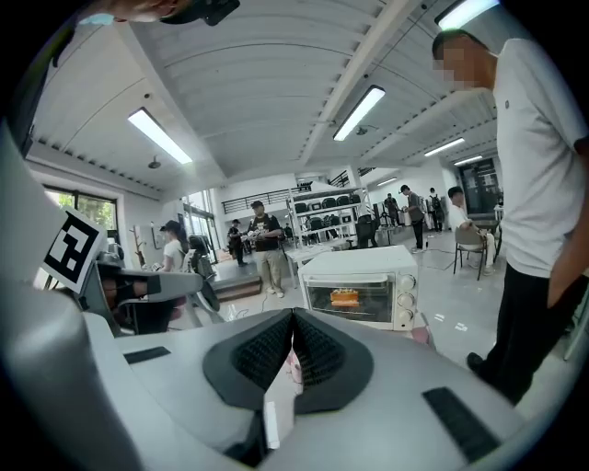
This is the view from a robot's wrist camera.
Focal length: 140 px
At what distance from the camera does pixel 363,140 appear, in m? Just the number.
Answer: 2.702
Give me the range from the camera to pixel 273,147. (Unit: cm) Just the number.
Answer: 255.5
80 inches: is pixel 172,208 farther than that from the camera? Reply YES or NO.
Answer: YES
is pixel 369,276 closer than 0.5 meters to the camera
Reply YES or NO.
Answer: YES
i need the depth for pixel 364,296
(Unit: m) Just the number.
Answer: 0.443
